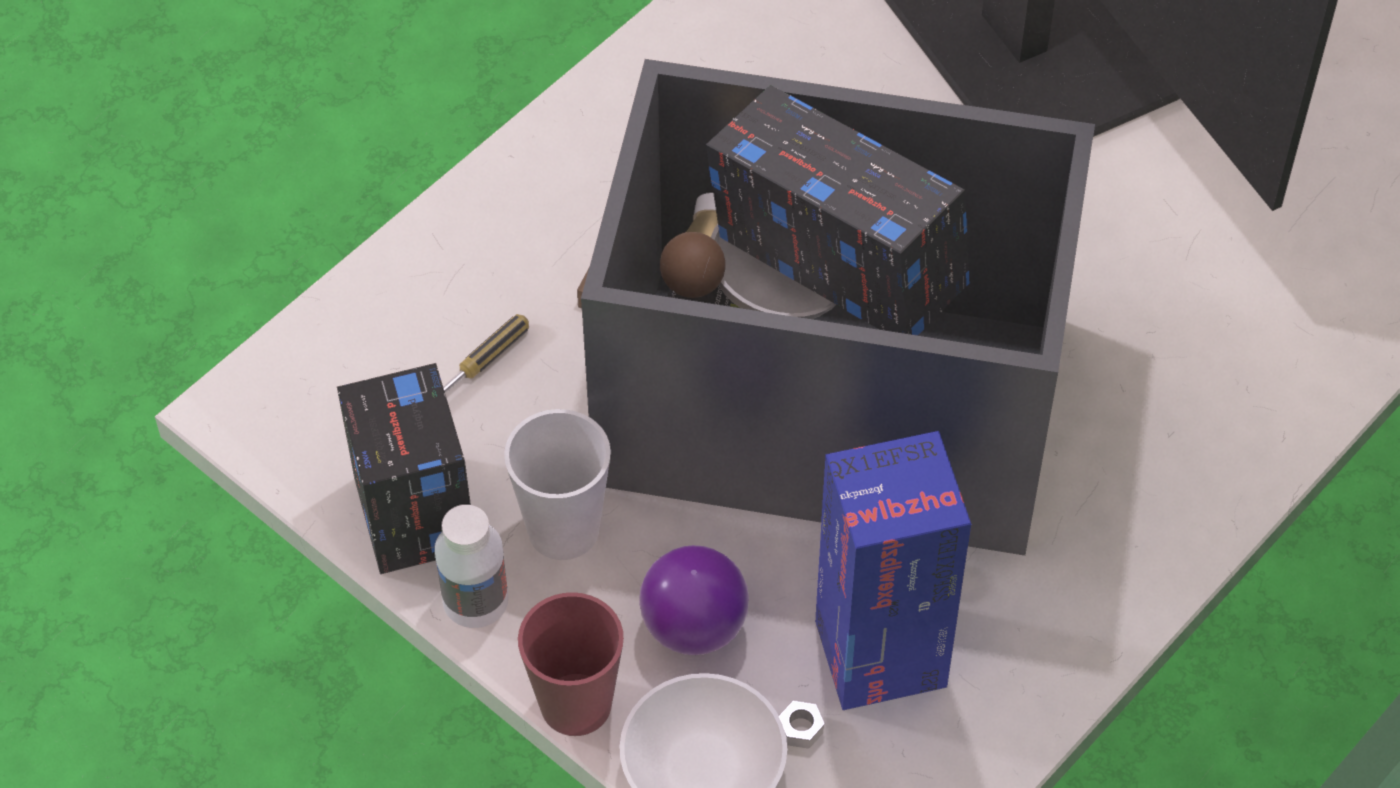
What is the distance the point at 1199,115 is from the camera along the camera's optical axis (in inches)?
78.49

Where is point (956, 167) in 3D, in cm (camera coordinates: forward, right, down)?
(190.9, 17.2, -15.2)

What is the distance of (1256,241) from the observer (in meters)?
2.084

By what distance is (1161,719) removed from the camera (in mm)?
2695

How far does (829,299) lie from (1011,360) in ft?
0.493

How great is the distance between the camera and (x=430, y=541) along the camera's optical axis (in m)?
1.911

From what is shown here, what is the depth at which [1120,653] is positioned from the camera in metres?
1.893

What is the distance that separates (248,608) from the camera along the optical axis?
2.765m

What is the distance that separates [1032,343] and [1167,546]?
0.608 feet

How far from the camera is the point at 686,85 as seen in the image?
1892mm

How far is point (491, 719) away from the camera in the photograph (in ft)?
8.848

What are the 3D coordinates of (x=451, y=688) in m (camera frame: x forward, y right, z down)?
(2.716, -0.237, 0.280)

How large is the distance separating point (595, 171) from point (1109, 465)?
44.5 cm

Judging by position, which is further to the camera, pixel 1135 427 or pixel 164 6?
pixel 164 6

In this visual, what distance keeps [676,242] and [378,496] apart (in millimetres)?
254

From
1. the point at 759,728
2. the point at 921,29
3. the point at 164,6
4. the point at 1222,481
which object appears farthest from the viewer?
the point at 164,6

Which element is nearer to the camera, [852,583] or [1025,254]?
[852,583]
